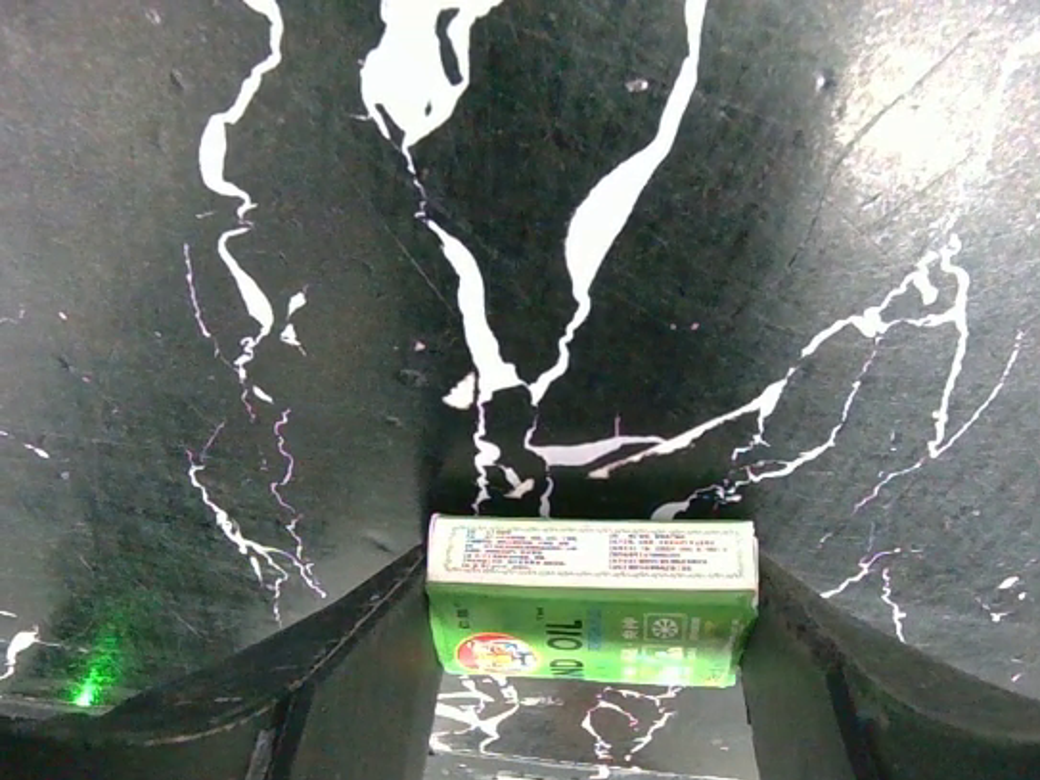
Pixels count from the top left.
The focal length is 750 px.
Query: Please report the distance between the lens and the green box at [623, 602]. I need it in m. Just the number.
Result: 0.122
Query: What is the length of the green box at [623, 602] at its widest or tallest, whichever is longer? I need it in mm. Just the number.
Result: 53
